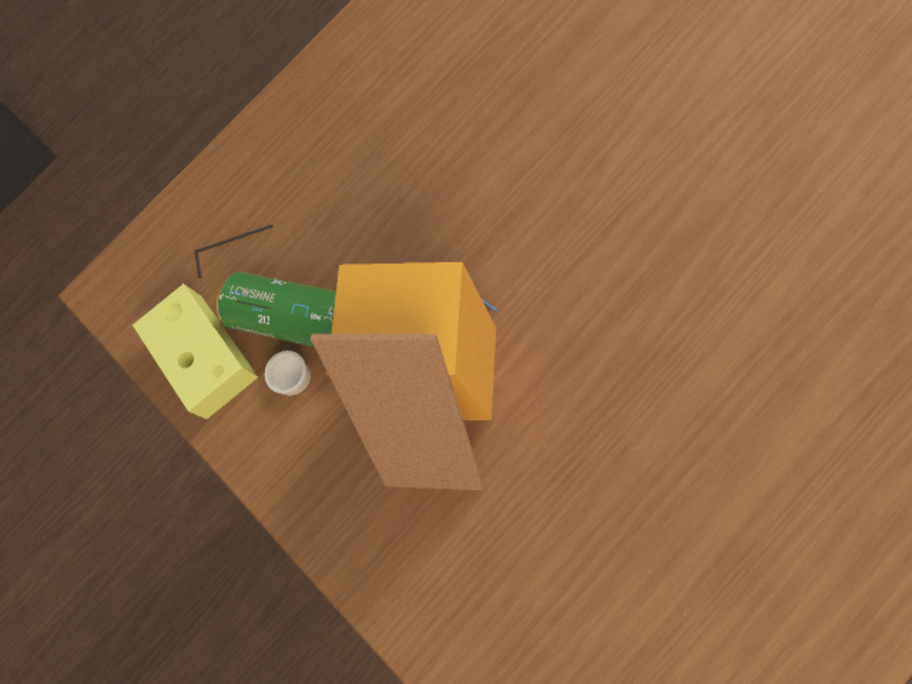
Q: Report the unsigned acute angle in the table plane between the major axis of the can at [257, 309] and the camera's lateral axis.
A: ~16 degrees
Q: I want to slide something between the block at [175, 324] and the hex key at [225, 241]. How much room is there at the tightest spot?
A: ~20 mm
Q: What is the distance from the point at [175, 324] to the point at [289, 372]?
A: ~116 mm
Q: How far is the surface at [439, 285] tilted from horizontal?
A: ~0 degrees
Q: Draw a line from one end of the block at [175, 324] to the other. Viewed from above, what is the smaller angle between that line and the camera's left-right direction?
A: ~52 degrees
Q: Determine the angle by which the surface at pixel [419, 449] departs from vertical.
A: ~20 degrees
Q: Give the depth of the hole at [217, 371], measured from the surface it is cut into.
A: ~4 mm
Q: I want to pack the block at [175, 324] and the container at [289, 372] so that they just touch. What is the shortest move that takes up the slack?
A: ~15 mm
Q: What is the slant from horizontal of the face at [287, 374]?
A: ~0 degrees
